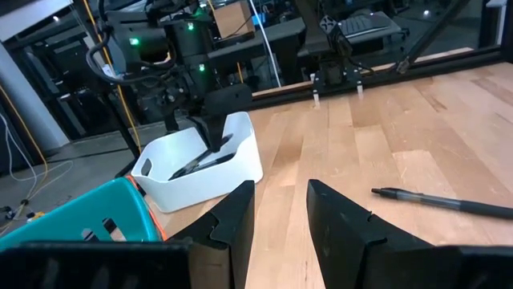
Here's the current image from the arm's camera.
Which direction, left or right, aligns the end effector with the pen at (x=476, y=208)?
From what I can see, right.
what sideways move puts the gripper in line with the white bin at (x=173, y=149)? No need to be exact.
It comes to 176 mm to the left.
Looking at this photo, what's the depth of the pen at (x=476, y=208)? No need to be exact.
That's 257 mm.
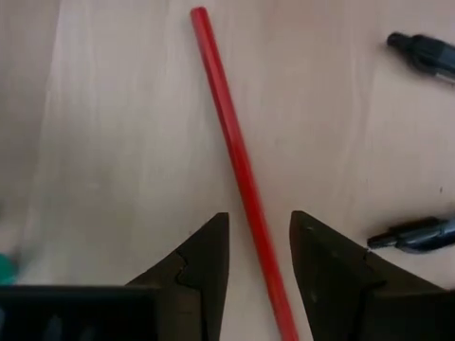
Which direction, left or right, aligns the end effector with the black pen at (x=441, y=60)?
From what I can see, right.
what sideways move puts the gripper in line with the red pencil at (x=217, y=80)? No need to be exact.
It comes to 14 mm to the left.
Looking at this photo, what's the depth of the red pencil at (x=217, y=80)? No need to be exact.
That's 129 mm.
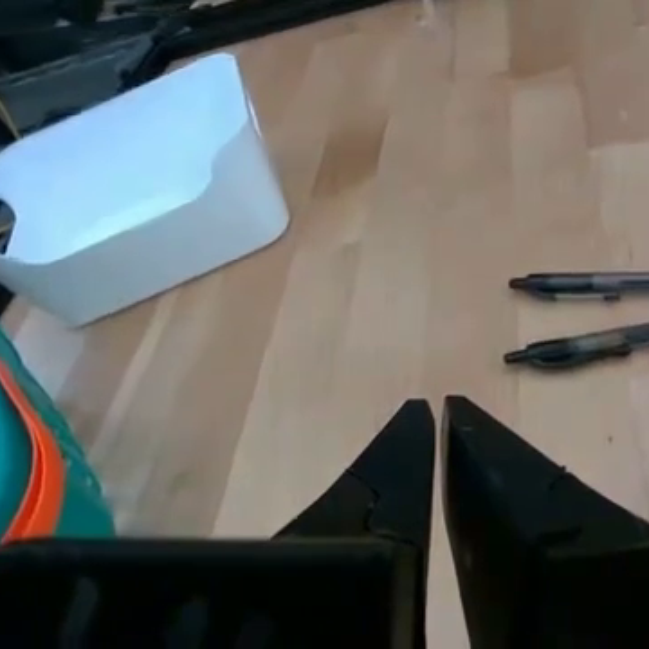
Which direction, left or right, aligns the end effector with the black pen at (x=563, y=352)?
From what I can see, right.
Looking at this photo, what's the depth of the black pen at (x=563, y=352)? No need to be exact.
That's 267 mm.
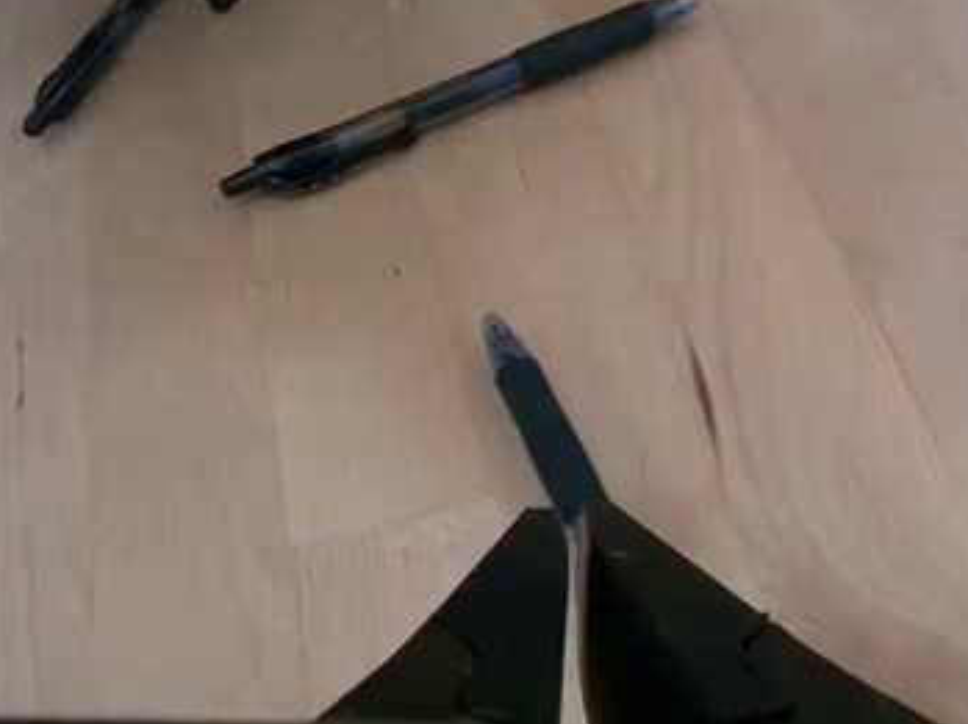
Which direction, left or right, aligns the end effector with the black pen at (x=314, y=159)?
From what I can see, left.
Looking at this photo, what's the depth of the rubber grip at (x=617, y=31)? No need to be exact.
That's 247 mm.
